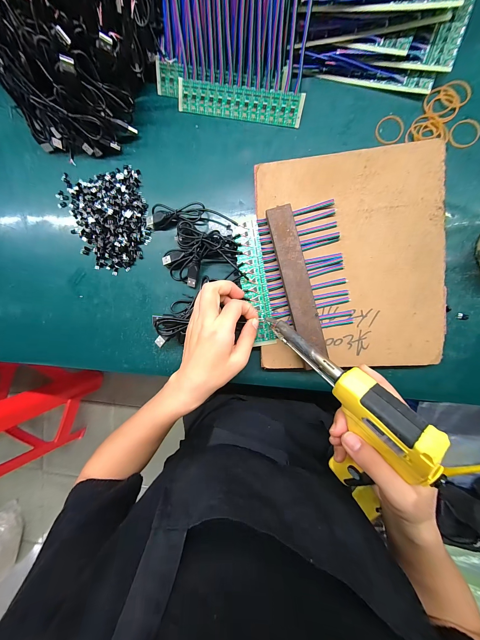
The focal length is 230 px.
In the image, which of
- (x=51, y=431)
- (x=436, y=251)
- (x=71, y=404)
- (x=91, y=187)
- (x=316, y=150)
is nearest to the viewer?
(x=436, y=251)

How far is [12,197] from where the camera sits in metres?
0.359

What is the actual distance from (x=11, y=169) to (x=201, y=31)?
33.9cm

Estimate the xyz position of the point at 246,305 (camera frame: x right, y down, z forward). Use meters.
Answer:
(0.008, -0.017, 0.272)

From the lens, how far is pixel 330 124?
0.298 m

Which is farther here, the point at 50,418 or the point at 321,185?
the point at 50,418

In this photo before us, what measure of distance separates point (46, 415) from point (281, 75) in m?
1.713

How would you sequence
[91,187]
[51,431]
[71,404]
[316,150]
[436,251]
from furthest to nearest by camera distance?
[51,431] → [71,404] → [91,187] → [316,150] → [436,251]

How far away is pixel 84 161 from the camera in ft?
1.127

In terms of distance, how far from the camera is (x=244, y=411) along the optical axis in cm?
39.3

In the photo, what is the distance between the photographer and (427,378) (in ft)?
0.952

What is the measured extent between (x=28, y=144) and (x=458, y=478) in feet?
3.833

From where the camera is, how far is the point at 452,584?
245mm

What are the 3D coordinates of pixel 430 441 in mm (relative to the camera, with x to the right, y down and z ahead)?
(133, 85, 161)

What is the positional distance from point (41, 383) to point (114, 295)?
3.272 feet

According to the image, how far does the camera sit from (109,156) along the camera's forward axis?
0.337 metres

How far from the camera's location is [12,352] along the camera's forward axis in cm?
36.5

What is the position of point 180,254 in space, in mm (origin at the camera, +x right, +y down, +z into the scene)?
(-80, -89, 313)

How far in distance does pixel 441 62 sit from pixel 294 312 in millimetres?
334

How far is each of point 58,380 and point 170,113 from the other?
1.142m

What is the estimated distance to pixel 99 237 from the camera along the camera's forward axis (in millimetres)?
328

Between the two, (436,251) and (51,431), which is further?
(51,431)
